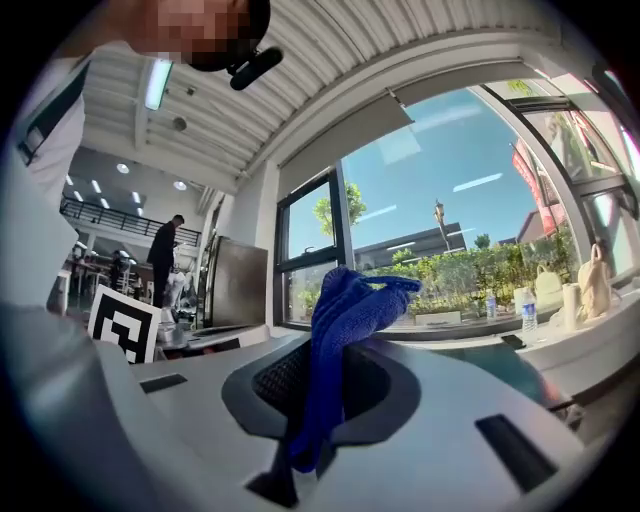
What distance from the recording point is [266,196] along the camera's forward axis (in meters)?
1.83

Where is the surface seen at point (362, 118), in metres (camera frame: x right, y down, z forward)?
(0.396, -1.418, 1.202)

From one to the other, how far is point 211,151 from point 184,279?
17.840 feet

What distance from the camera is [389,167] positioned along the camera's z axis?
1.23 m

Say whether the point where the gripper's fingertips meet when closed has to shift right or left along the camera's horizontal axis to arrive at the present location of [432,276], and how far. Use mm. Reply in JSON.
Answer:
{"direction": "right", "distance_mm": 725}

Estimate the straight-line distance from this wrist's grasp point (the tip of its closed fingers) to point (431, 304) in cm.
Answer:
104.6

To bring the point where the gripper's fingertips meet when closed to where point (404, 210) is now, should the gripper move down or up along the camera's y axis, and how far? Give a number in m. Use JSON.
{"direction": "up", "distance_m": 0.413}

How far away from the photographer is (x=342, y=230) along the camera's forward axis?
118.7cm

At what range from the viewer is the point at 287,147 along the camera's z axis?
1.79 metres

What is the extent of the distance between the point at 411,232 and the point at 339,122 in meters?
1.51

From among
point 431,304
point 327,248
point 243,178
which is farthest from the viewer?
point 243,178

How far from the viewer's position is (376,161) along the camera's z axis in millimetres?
1332

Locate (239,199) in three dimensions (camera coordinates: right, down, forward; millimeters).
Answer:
(-1493, -1004, 2367)

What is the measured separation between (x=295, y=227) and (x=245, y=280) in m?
0.97

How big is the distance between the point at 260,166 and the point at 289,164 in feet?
1.79

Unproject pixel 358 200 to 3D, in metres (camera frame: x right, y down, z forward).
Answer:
(0.329, -0.530, 1.364)

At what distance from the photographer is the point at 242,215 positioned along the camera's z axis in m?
2.05

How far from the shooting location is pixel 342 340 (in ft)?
0.29

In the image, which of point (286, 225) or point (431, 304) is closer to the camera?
point (431, 304)

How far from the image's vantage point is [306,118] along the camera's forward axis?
4.847 ft

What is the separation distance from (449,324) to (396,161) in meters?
1.40

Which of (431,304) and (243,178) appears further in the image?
(243,178)

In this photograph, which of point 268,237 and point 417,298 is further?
point 268,237

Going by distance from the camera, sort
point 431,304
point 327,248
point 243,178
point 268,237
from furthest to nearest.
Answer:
point 243,178
point 268,237
point 327,248
point 431,304

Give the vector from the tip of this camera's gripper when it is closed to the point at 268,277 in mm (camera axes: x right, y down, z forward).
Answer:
(-631, 193, 1557)

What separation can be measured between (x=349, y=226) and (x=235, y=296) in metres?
1.01

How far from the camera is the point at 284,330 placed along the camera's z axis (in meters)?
1.39
